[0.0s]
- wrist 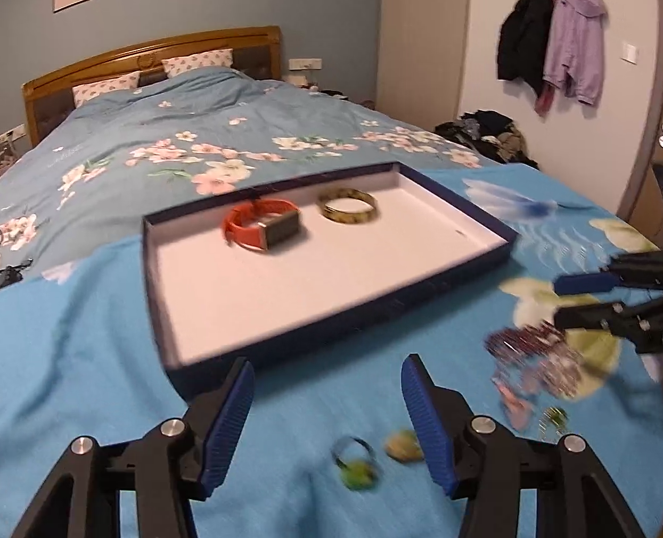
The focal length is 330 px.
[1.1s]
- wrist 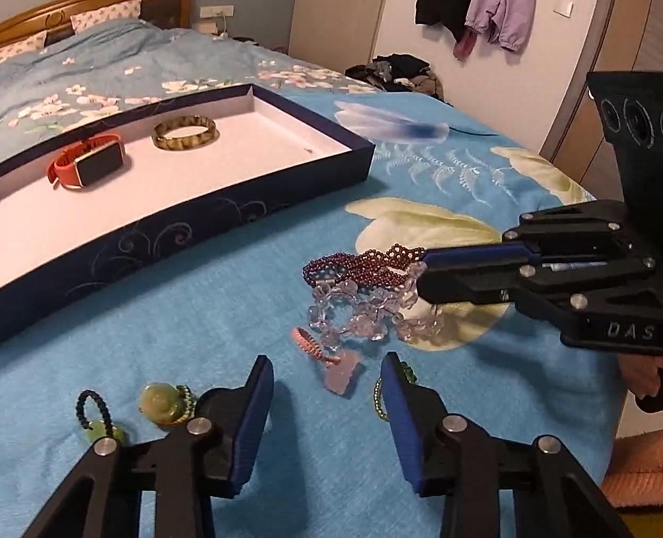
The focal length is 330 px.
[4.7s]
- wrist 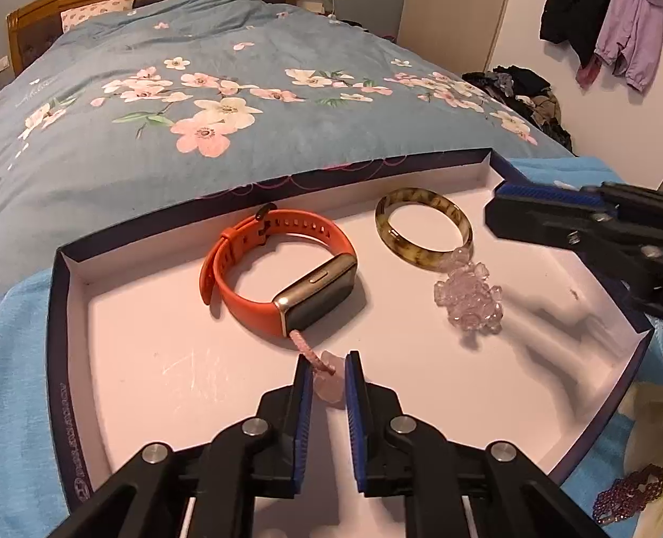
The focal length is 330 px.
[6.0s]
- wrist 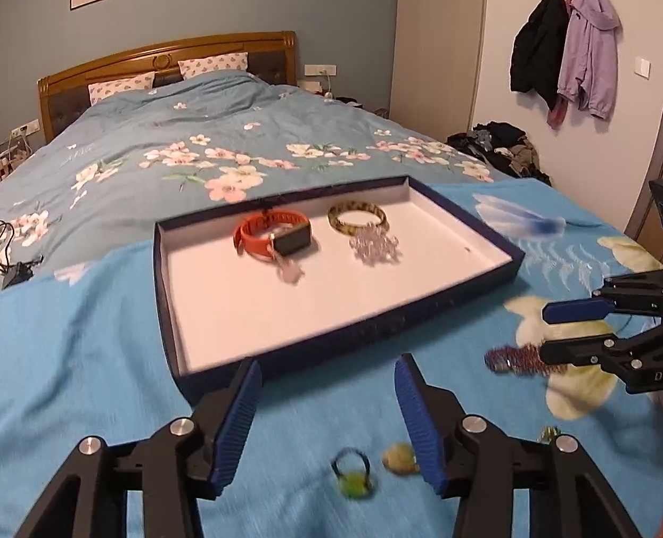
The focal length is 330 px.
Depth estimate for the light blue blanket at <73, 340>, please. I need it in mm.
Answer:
189
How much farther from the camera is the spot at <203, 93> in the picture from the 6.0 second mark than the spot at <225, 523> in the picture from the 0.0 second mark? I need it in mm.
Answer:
1392
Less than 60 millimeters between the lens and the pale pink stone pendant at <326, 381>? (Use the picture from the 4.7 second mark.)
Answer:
Nope.
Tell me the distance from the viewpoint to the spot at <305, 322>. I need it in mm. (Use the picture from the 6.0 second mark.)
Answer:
230
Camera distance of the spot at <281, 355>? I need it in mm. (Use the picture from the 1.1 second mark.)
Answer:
139
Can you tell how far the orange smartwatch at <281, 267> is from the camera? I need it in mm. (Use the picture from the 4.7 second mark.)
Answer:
165
